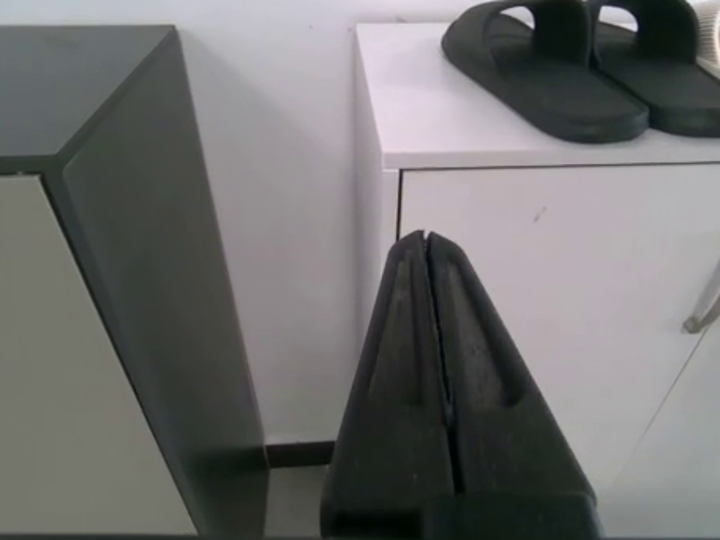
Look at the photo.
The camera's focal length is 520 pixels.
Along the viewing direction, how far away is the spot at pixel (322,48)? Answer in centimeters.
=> about 54.8 cm
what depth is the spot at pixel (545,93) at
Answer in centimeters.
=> about 36.8 cm
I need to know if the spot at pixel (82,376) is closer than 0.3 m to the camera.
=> no
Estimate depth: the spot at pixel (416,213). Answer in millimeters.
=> about 371 mm
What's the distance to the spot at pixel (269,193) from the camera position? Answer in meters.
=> about 0.658 m
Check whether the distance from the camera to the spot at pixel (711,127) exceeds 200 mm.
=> yes
